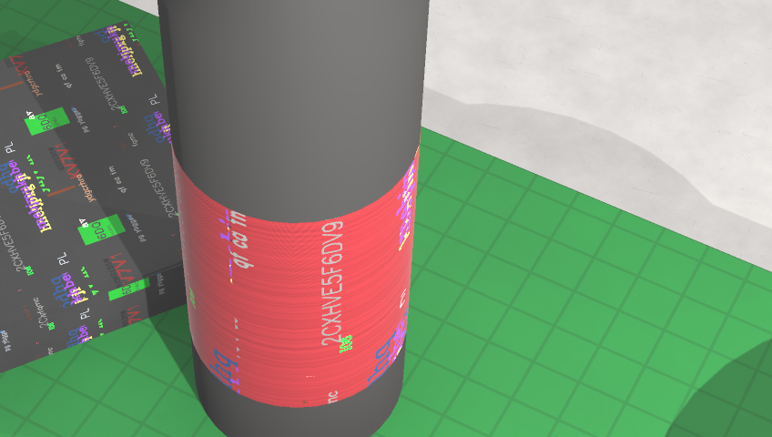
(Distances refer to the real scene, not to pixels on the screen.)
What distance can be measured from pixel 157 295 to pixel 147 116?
90 mm

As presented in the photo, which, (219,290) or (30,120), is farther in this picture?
(30,120)

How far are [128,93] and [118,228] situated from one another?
78mm

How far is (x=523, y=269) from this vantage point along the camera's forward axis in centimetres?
77.2

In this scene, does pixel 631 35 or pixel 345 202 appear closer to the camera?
pixel 345 202

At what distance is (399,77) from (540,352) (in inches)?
8.81

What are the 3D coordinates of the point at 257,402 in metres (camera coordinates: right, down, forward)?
(-0.050, 0.072, 0.679)

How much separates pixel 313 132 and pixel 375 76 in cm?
2.7

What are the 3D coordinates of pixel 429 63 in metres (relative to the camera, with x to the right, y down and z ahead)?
(0.052, -0.188, 2.107)

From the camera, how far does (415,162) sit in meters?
0.61

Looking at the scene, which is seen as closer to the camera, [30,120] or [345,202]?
[345,202]

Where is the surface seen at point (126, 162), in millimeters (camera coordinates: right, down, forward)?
(-114, -25, 766)

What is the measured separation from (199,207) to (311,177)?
0.05m

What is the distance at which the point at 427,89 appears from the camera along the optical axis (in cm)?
208.0

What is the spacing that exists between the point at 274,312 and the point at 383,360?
0.07 meters

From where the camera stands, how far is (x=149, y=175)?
2.499 ft

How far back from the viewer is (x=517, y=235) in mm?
784

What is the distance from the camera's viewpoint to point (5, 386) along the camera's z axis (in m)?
0.73

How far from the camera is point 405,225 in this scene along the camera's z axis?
24.75 inches

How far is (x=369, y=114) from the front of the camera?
556 millimetres

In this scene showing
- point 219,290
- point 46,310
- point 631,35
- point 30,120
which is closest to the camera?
point 219,290

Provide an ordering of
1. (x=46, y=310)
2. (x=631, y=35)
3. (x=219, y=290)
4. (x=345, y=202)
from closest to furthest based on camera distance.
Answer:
(x=345, y=202)
(x=219, y=290)
(x=46, y=310)
(x=631, y=35)

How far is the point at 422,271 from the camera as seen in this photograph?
770 millimetres
